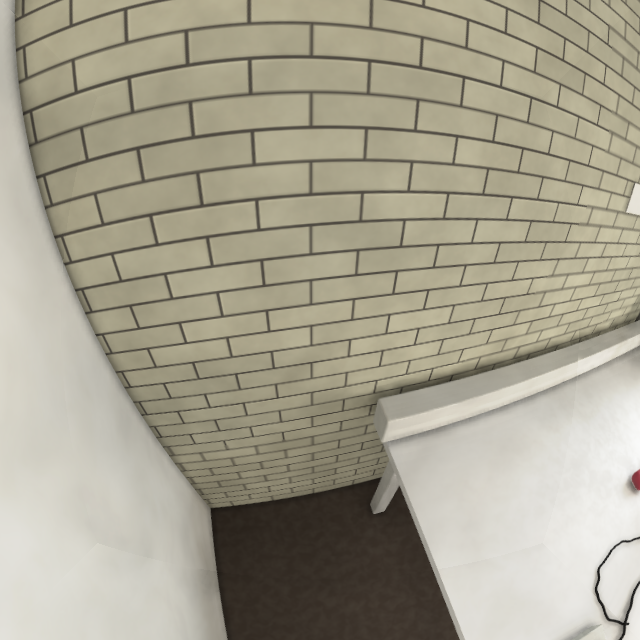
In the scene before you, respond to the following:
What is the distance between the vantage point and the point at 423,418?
1.030 meters

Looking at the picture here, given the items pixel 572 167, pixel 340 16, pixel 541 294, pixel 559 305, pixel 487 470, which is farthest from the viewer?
pixel 559 305

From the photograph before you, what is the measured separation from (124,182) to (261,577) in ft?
5.483

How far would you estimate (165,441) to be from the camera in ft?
3.433

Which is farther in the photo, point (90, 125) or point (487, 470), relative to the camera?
point (487, 470)

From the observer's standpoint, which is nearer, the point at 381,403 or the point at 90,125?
the point at 90,125

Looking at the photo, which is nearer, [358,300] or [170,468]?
[358,300]

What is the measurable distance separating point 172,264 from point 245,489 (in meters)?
1.206

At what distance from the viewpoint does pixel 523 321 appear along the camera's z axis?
109.5 cm

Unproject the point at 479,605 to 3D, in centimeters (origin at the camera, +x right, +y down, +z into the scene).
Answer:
(45.3, 81.1, 60.8)

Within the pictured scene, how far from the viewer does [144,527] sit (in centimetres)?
71.7

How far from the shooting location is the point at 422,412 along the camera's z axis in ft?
3.311

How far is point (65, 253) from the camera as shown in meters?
0.564

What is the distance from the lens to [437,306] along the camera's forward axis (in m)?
0.927

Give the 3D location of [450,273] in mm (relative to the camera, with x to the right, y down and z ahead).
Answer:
(361, -129, 858)

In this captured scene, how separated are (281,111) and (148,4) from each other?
337 mm

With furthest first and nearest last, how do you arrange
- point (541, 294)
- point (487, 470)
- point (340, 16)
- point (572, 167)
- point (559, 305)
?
point (559, 305) > point (541, 294) > point (487, 470) > point (572, 167) > point (340, 16)

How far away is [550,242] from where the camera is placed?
87.5 centimetres

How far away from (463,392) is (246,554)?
1.287 meters

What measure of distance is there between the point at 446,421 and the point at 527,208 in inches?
30.26

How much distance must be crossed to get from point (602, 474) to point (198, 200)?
162.3cm

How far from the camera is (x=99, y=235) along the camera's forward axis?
0.569m

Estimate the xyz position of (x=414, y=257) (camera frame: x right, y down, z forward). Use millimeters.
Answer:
(238, -157, 797)
